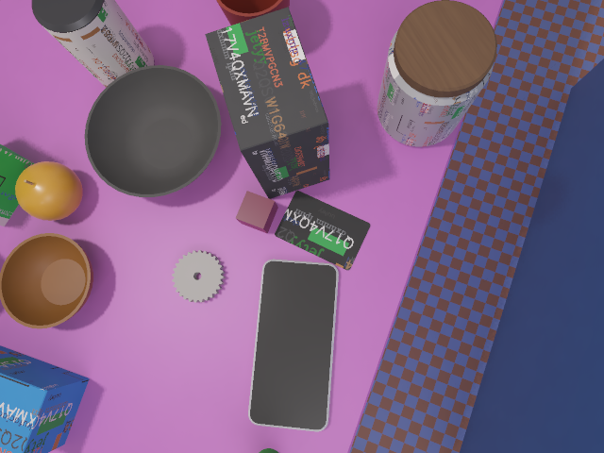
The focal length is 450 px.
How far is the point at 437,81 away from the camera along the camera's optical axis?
355 mm

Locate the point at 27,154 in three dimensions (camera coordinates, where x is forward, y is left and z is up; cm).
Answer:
(50.3, 30.6, 8.1)

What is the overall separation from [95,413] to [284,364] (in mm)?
196

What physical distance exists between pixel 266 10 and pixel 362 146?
0.163m

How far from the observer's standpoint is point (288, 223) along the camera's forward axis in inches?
18.45

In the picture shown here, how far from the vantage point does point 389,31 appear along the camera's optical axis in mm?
500

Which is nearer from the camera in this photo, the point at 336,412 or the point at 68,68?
the point at 336,412

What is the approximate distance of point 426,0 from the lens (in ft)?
1.652

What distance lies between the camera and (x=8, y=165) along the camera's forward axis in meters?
0.454

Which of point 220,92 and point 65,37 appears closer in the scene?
point 65,37

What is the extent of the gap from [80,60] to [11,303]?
248mm

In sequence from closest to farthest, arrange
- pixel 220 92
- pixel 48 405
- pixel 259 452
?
pixel 48 405 < pixel 259 452 < pixel 220 92

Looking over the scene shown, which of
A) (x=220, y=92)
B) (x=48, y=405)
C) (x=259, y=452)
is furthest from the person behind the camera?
(x=220, y=92)

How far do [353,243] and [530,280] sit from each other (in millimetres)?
794

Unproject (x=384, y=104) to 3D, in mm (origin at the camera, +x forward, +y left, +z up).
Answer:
(434, -80, 118)

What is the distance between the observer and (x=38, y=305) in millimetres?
461

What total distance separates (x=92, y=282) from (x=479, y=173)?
42.69 inches

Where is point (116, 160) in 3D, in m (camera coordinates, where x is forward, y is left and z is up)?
(0.475, 0.195, 0.069)

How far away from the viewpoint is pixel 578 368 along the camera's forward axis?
75.4 cm

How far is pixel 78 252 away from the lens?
461 mm

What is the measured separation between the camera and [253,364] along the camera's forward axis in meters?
0.440

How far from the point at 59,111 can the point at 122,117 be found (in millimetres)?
85
